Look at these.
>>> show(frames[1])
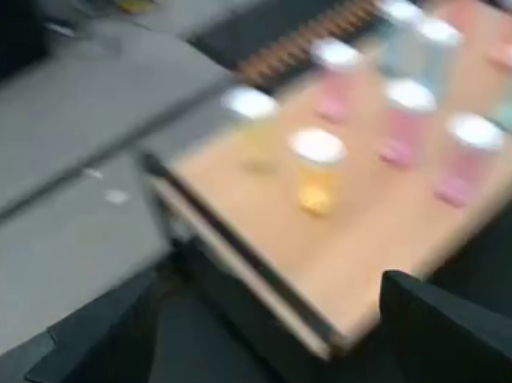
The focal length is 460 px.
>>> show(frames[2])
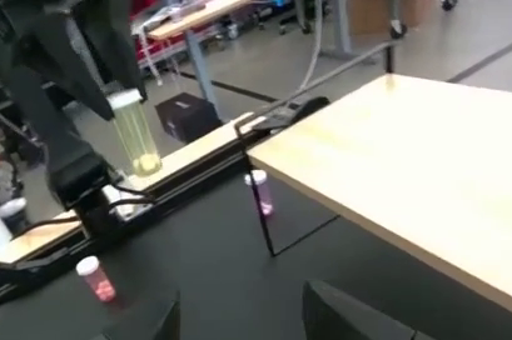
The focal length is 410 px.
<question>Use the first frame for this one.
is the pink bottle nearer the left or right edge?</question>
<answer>Right.</answer>
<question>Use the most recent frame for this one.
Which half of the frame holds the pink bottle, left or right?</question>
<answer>Left.</answer>
